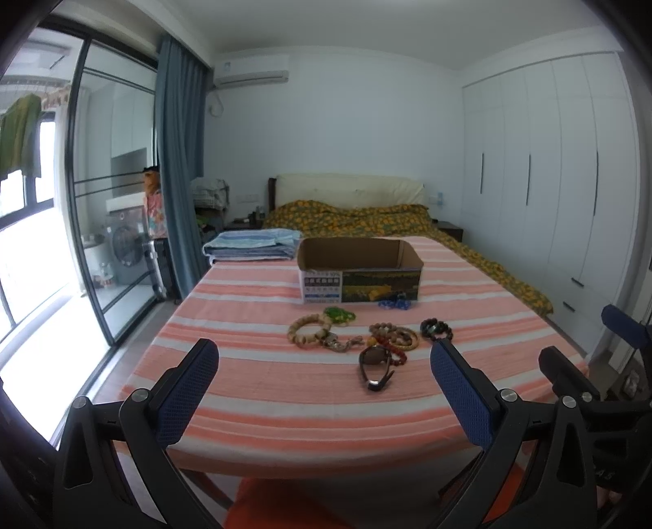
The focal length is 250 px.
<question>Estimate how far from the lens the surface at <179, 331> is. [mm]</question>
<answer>443 mm.</answer>
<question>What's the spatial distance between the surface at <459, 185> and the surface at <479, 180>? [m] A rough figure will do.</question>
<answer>0.38 m.</answer>
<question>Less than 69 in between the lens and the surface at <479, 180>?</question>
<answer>No.</answer>
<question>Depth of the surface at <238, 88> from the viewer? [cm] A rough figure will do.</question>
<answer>221 cm.</answer>
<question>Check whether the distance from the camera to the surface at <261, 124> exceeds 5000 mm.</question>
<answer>No.</answer>
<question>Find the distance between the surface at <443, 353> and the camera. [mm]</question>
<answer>98 mm.</answer>
